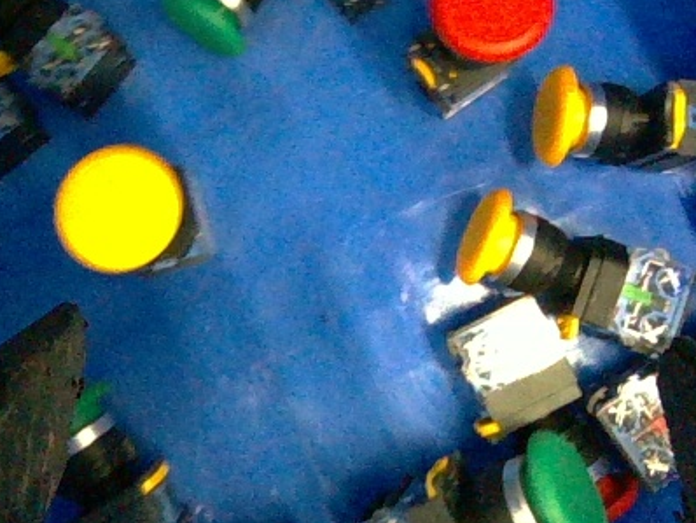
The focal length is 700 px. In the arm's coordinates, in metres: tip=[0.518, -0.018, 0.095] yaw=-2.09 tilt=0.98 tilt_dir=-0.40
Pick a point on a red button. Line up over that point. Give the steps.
Red button: at (492, 2)
Going straight down, the gripper lands at: (402, 449)
Offset right in the picture ≈ 0.036 m
Offset up in the picture ≈ 0.126 m
Picture right, in the arm's axes = (cos(yaw), sin(yaw)) = (cos(-2.09), sin(-2.09)) = (-0.496, -0.868)
Picture up, in the arm's axes = (-sin(yaw), cos(yaw)) = (0.868, -0.496)
Move = offset right × picture right + offset up × picture up = 0.036 × (-0.496, -0.868) + 0.126 × (0.868, -0.496) = (0.092, -0.094) m
Goal = tip + move = (0.518, -0.018) + (0.092, -0.094) = (0.610, -0.112) m
Distance to move = √(0.092² + (-0.094)²) = 0.132 m
Lined up already (within 0.02 m)? 0.132 ≥ 0.02, so no
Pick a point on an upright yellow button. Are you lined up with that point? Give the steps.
Upright yellow button: at (119, 207)
Going straight down, the gripper lands at: (402, 449)
Offset right in the picture ≈ -0.076 m
Offset up in the picture ≈ 0.059 m
Picture right, in the arm's axes = (cos(yaw), sin(yaw)) = (cos(-2.09), sin(-2.09)) = (-0.496, -0.868)
Picture up, in the arm's axes = (-sin(yaw), cos(yaw)) = (0.868, -0.496)
Move = offset right × picture right + offset up × picture up = -0.076 × (-0.496, -0.868) + 0.059 × (0.868, -0.496) = (0.089, 0.037) m
Goal = tip + move = (0.518, -0.018) + (0.089, 0.037) = (0.607, 0.019) m
Distance to move = √(0.089² + 0.037²) = 0.096 m
Lined up (within 0.02 m)? 0.096 ≥ 0.02, so no
